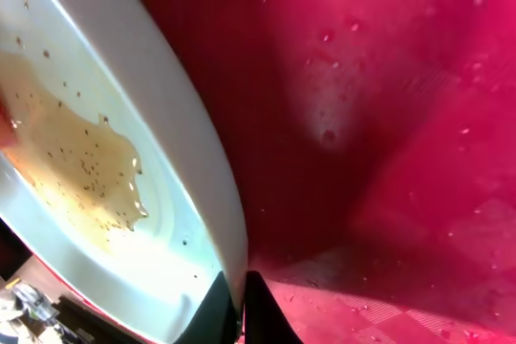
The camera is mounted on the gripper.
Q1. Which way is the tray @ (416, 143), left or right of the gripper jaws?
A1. Right.

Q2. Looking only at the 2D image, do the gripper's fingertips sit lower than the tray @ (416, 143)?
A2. Yes.

